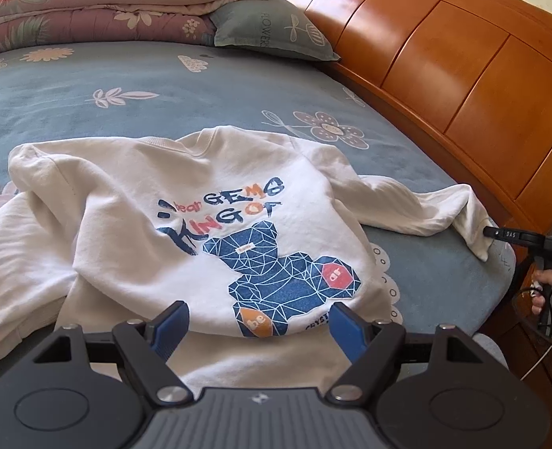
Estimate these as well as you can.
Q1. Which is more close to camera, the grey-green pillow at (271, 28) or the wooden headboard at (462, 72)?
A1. wooden headboard

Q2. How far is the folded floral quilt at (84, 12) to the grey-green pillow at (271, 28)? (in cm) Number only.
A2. 57.8

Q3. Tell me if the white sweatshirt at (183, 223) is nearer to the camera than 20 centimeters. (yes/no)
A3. No

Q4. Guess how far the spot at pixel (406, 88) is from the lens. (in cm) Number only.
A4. 74.7

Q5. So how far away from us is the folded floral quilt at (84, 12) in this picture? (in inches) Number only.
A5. 22.0

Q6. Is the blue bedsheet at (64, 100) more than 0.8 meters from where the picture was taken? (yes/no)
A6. No

